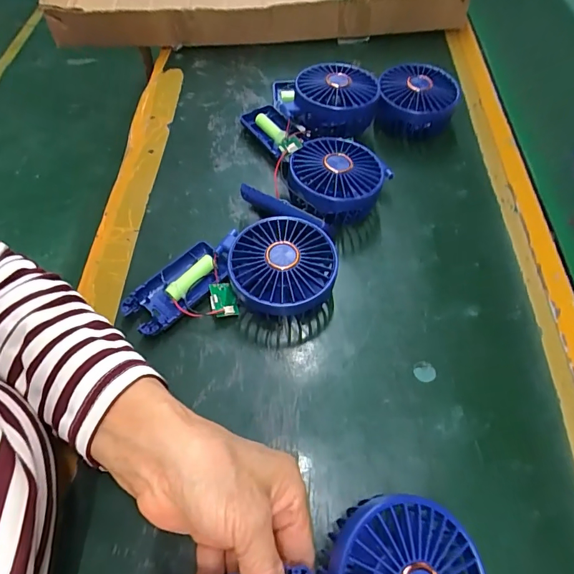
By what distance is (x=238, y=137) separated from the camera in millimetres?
472

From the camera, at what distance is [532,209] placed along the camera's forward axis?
0.414 meters

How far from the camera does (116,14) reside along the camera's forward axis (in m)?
0.501

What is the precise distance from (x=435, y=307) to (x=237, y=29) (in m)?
0.443

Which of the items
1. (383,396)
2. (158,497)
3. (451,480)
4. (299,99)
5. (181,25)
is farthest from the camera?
(181,25)

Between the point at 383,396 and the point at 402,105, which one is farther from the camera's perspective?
the point at 402,105

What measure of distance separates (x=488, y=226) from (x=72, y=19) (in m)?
0.549

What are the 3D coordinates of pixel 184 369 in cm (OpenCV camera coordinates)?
(-8.1, 6.4, 32.5)

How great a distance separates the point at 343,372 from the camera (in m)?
0.323

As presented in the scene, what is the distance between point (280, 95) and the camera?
0.493 m

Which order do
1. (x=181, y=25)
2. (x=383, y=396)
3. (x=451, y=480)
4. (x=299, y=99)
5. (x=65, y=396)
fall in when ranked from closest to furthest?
(x=65, y=396), (x=451, y=480), (x=383, y=396), (x=299, y=99), (x=181, y=25)

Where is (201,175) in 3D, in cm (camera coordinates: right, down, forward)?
(-9.1, -11.9, 44.0)

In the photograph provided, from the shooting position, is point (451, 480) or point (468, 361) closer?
point (451, 480)

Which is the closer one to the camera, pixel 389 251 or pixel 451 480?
pixel 451 480

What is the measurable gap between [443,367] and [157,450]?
22.1cm

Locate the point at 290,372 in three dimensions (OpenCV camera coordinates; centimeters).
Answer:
(0.3, 6.7, 32.1)

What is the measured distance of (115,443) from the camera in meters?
0.213

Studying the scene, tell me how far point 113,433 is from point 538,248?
0.385 meters

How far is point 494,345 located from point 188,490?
10.20 inches

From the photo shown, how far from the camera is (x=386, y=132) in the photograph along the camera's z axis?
18.79 inches

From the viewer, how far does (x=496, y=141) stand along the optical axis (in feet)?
1.530

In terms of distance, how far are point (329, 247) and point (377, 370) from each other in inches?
4.12

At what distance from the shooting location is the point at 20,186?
1.459 meters
